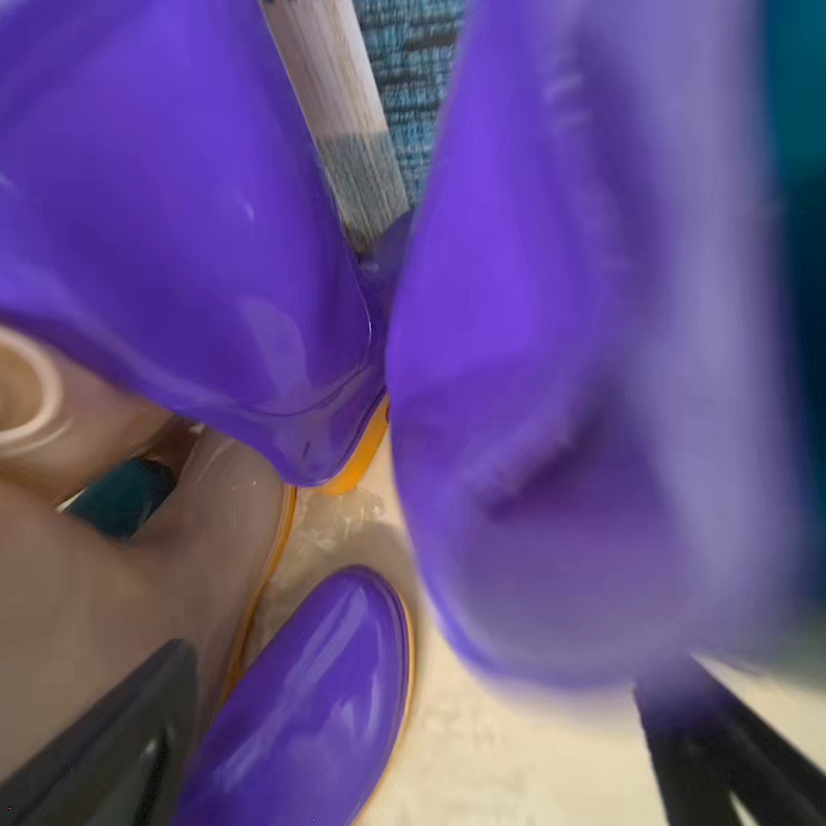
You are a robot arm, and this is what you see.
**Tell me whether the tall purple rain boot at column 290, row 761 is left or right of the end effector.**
Left.

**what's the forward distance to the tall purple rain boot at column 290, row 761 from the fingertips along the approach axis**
71mm.

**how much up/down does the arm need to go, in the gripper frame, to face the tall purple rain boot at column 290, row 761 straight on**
Down by 163mm.

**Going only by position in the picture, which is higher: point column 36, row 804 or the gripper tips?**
The gripper tips.

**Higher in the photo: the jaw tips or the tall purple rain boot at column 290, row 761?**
The jaw tips.

